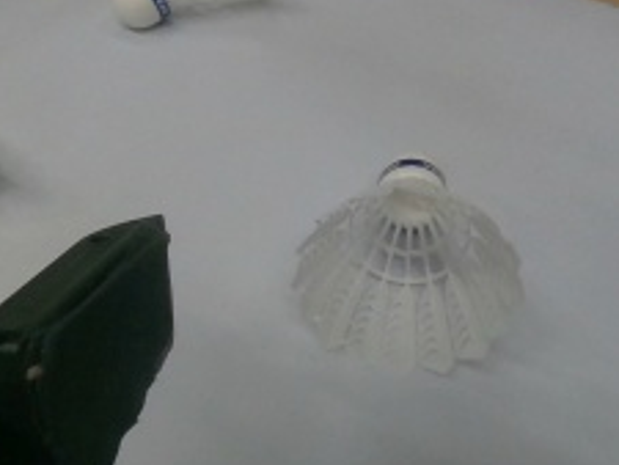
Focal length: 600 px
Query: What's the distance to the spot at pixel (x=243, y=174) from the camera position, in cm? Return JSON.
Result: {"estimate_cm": 24.7}
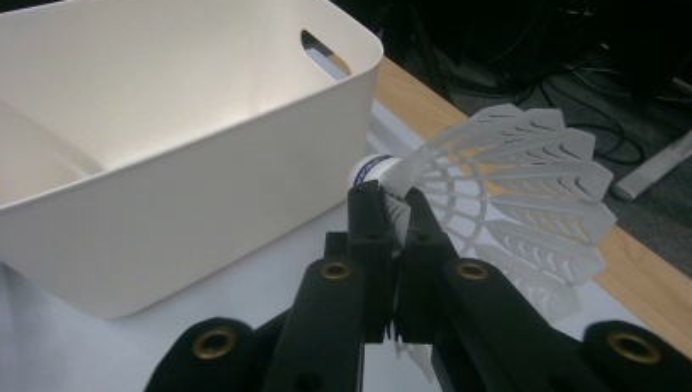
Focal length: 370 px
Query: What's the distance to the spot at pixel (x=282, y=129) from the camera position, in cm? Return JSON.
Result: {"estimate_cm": 21.8}
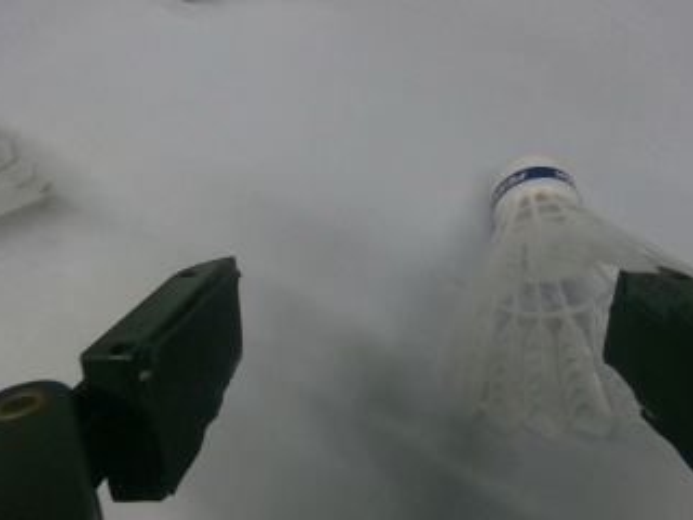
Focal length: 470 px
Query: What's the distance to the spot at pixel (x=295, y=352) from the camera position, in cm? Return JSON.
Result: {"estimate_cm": 14.0}
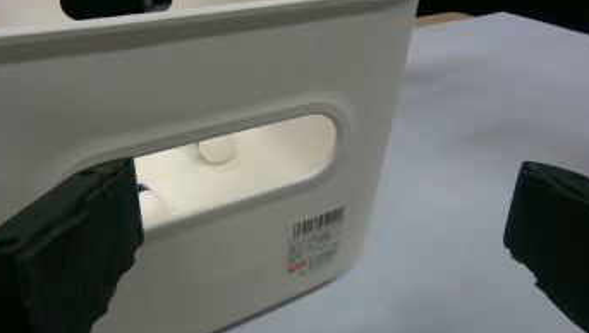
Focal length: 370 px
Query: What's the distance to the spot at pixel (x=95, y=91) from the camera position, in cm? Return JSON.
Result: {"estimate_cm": 9.4}
